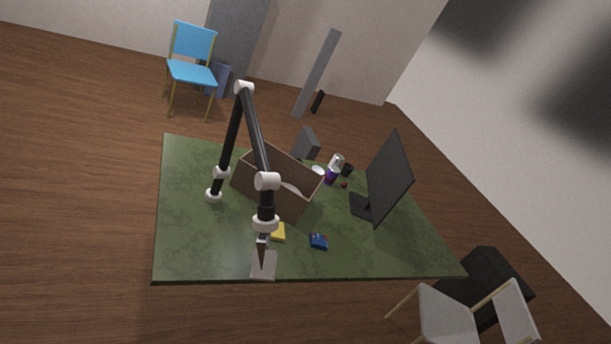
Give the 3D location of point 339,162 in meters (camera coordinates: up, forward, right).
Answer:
(0.064, 2.007, 0.222)

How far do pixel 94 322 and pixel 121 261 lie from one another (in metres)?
0.366

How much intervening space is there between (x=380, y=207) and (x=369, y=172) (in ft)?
1.298

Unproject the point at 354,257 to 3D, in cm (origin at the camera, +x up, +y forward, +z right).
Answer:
(-41.5, 151.1, 24.0)

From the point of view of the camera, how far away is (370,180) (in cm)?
190.6

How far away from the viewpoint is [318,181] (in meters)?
1.645

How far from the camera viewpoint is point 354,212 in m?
1.786

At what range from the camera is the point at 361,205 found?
187.5 cm

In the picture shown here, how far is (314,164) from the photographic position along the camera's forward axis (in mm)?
2023

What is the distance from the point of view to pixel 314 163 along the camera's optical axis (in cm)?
203.7

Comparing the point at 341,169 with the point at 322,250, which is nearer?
the point at 322,250

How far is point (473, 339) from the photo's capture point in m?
1.949

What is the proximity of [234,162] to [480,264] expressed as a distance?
2073 mm

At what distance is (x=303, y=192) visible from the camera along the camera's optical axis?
170.8 cm

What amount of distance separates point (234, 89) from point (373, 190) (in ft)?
3.284

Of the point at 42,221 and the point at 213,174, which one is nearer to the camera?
the point at 213,174

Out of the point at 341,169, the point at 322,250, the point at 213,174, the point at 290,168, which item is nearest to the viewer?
the point at 213,174
